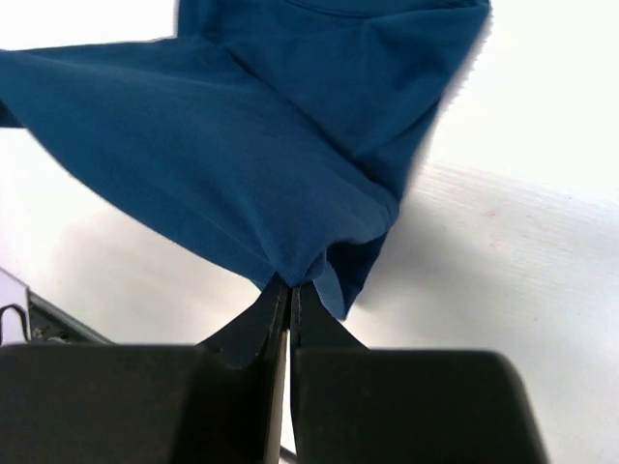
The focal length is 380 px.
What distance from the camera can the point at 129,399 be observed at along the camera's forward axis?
31 mm

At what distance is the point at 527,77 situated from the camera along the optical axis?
222mm

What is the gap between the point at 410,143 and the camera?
0.839ft

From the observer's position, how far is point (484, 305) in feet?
0.876

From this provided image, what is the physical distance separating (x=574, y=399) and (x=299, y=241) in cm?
24.6

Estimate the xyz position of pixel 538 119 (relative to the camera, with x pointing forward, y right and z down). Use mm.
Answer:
(225, 137, -71)

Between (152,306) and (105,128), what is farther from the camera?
(152,306)

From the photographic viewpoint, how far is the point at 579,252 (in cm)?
23.2

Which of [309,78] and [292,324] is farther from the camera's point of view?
[309,78]

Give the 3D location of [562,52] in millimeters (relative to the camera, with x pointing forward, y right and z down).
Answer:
(212, 143, -105)

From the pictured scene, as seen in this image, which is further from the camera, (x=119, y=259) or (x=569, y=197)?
(x=119, y=259)

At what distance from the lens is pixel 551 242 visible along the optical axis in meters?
0.238

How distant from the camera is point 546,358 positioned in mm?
256

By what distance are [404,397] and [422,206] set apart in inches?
9.90

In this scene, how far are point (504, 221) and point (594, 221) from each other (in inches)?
1.91

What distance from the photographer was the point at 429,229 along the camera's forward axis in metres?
0.271

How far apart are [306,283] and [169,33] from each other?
1.013ft

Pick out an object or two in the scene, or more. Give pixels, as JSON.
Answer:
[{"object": "blue cloth", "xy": [242, 146]}]
